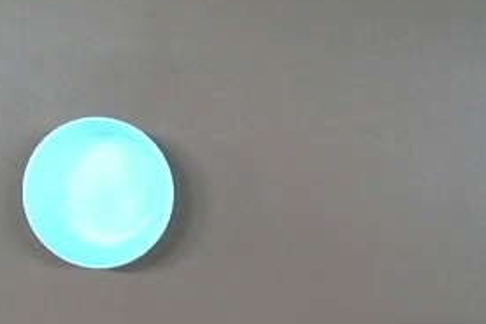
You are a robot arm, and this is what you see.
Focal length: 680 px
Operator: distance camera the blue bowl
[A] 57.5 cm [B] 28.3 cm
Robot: A
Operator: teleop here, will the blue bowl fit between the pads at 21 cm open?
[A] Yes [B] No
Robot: A
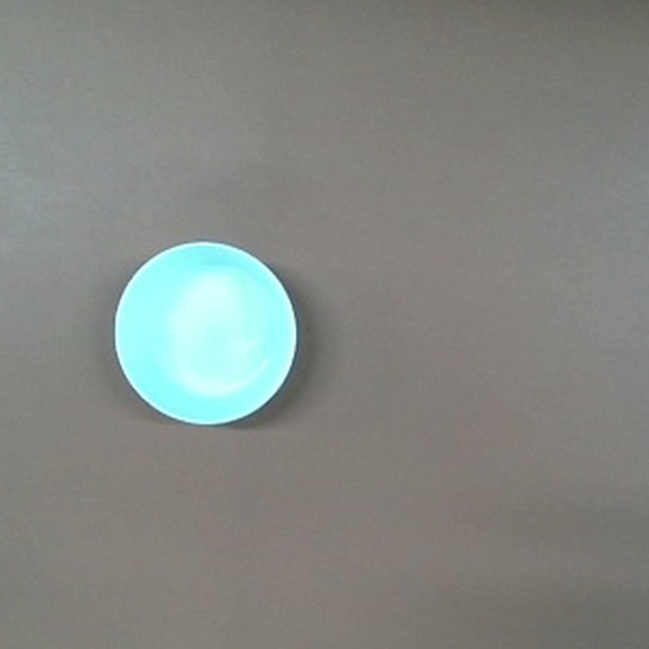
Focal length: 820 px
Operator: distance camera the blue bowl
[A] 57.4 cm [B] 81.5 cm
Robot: A
